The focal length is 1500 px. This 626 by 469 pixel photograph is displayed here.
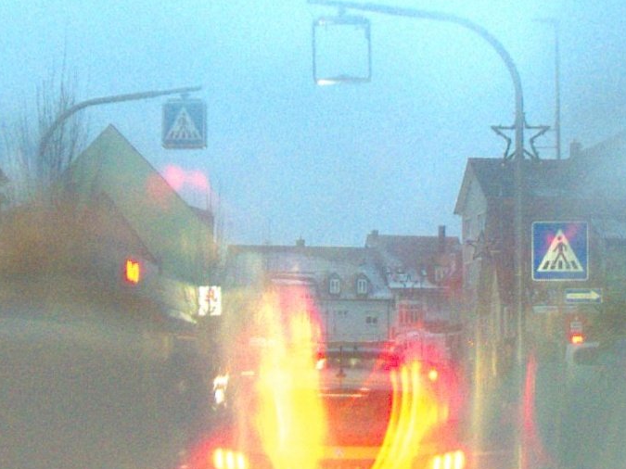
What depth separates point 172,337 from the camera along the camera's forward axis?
63977mm

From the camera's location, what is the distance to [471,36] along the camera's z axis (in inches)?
789

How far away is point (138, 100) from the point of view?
26631 millimetres

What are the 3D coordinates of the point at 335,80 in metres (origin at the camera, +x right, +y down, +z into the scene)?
(0.30, -1.94, 20.08)

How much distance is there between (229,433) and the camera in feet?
28.1

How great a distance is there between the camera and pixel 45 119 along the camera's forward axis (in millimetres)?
26490

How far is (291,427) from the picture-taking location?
8.31 metres

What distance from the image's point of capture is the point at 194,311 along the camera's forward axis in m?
49.9

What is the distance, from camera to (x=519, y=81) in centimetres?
1984

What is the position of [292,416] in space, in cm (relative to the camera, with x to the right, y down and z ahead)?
(-11, 96, 825)

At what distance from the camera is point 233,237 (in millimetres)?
50367
